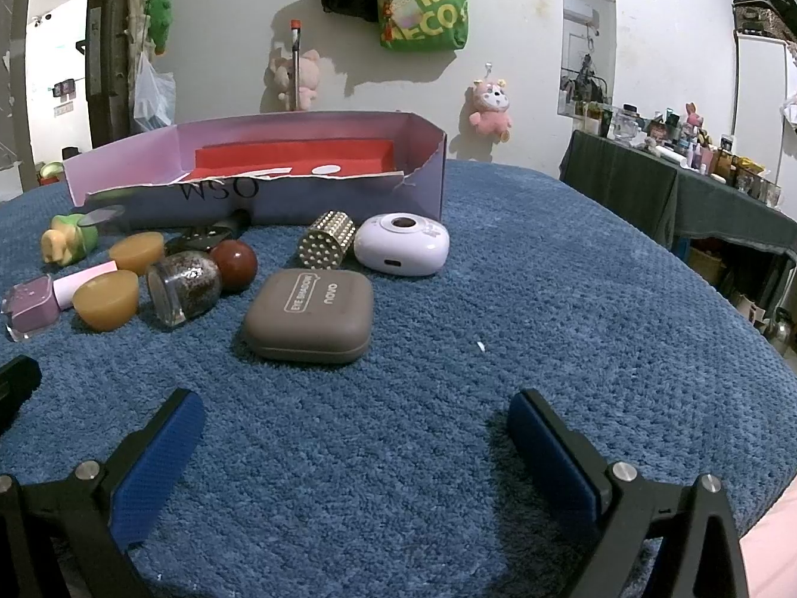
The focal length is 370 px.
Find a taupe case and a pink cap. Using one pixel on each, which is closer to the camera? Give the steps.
Taupe case: pixel (307, 316), depth ≈ 13.1 cm
Pink cap: pixel (65, 286), depth ≈ 15.4 cm
Depths: 13.1 < 15.4
Closer: taupe case
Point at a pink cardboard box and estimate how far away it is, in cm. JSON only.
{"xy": [141, 172], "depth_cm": 35.6}
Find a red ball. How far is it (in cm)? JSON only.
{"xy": [234, 256], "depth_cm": 16.8}
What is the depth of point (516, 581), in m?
0.062
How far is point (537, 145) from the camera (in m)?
1.343
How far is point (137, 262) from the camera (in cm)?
18.6
